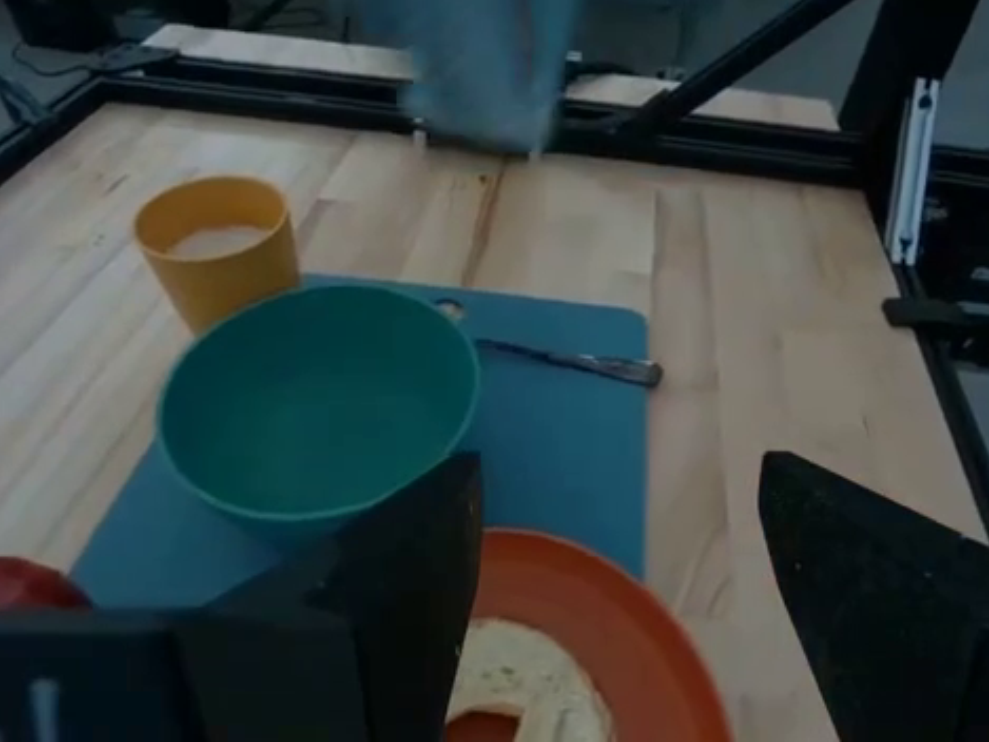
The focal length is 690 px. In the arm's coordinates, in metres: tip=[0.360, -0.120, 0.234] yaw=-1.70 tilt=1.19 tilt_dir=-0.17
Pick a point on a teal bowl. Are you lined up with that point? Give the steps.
Teal bowl: at (317, 403)
Where the gripper would land if lowered straight down: below the image
Error right in the image: about -0.134 m
Error up in the image: about 0.208 m
Image right, in the arm's axes = (cos(yaw), sin(yaw)) = (cos(-1.70), sin(-1.70)) = (-0.129, -0.992)
Image up, in the arm's axes = (-sin(yaw), cos(yaw)) = (0.992, -0.129)
Move = error right * image right + error up * image up = -0.134 * (-0.129, -0.992) + 0.208 * (0.992, -0.129) = (0.224, 0.106) m
New position = tip + move = (0.360, -0.120) + (0.224, 0.106) = (0.584, -0.014) m
Length of the move = sqrt(0.224^2 + 0.106^2) = 0.248 m
Lined up (within 0.02 m)? 0.248 >= 0.02, so no
